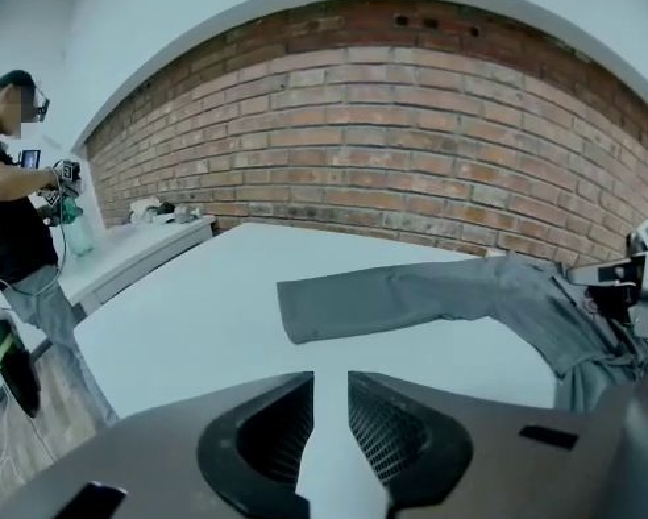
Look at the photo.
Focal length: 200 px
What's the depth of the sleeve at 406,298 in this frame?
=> 31.1cm
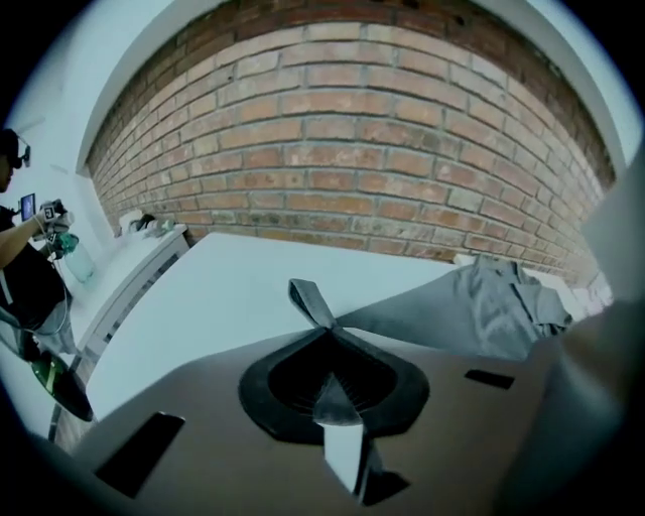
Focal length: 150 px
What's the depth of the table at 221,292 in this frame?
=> 28.0cm
